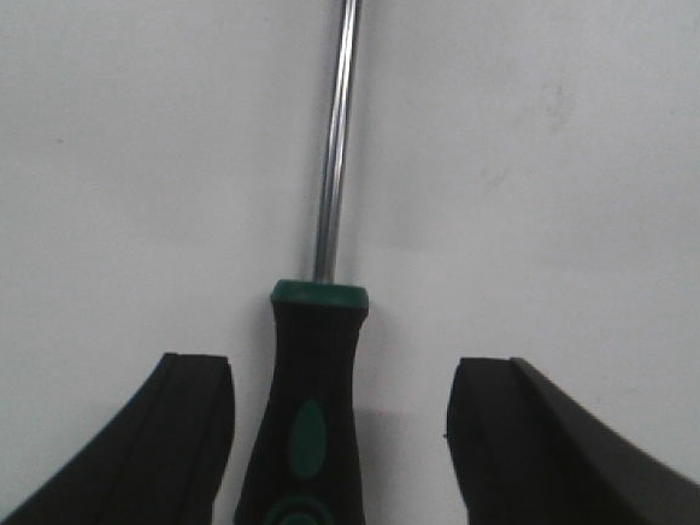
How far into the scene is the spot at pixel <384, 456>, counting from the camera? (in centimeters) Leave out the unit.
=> 17.9
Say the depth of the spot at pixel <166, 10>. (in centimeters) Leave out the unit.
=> 17.7
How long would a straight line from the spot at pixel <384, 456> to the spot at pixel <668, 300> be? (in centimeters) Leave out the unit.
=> 9.6
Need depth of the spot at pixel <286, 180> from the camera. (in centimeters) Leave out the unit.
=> 17.8
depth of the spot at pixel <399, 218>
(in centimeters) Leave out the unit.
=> 17.8
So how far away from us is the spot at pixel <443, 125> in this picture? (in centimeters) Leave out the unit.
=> 17.8
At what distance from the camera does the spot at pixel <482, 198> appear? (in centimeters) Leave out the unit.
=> 17.9
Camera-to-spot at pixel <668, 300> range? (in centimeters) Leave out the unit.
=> 18.0
